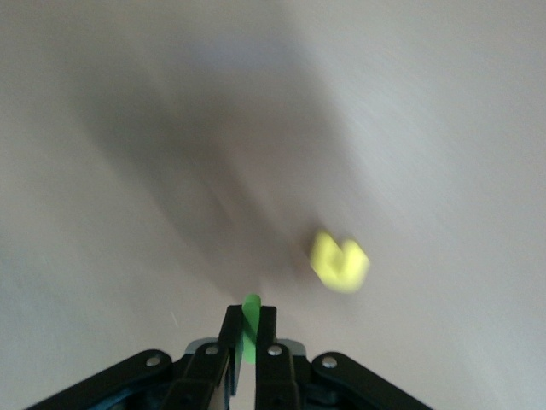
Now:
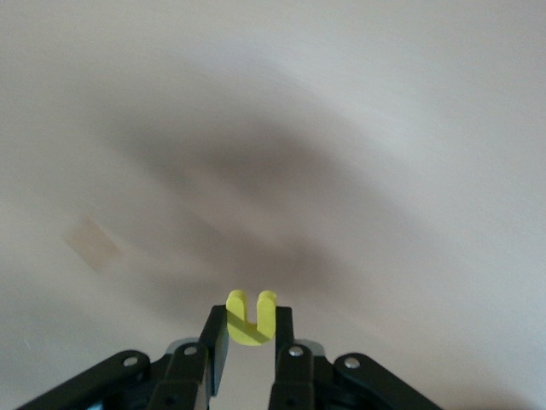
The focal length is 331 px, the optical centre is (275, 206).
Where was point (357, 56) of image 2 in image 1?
out of view
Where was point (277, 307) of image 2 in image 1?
on the gripper
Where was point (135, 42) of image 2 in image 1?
[489, 92]
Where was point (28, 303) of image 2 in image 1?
[203, 280]
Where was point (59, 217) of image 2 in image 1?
[296, 215]
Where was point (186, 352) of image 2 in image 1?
on the gripper
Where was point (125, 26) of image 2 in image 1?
[491, 74]
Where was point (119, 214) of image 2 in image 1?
[360, 239]
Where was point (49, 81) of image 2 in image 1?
[379, 85]
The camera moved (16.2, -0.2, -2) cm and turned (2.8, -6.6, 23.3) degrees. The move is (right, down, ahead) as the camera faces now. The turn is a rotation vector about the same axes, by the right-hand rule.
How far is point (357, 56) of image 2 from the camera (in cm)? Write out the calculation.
Same point in image 1: out of view, so can't triangulate
Depth by eye ≈ 16.3 cm
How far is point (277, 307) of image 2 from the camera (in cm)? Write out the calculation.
Same point in image 1: it moves with the camera, so can't triangulate
Depth by eye ≈ 15.2 cm
